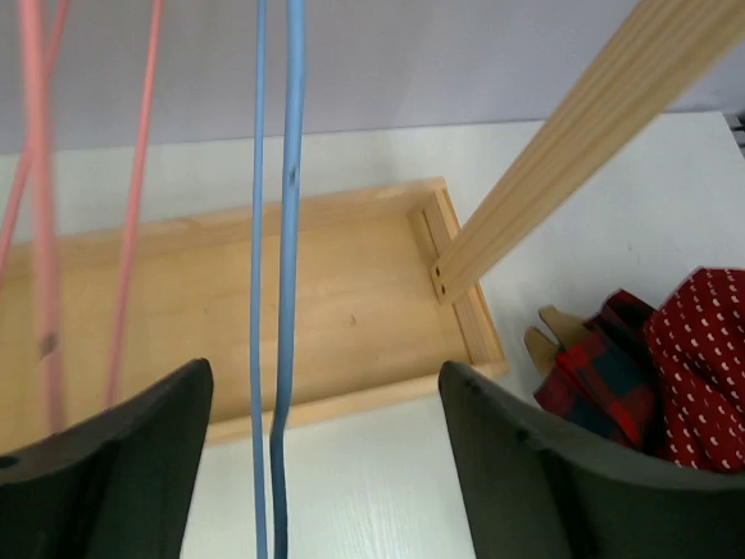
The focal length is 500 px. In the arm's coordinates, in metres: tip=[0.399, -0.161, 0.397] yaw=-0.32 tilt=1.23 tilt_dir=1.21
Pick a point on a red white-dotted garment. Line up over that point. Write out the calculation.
Red white-dotted garment: at (695, 335)
Spot straight below the gripper: (296, 461)
Gap right in the picture ~ 0.314 m
Gap up in the picture ~ 0.088 m
Picture right, in the arm's axes = (cos(yaw), sin(yaw)) = (cos(-0.32), sin(-0.32)) = (0.949, -0.315)
Picture up, in the arm's axes = (-sin(yaw), cos(yaw)) = (0.315, 0.949)
Move = gap right * picture right + gap up * picture up = 0.314 * (0.949, -0.315) + 0.088 * (0.315, 0.949) = (0.326, -0.015) m
New position = tip + move = (0.399, -0.161) + (0.326, -0.015) = (0.725, -0.176) m
Distance to move = sqrt(0.326**2 + (-0.015)**2) = 0.326 m
Lined up before the move (within 0.02 m)? 0.326 >= 0.02, so no
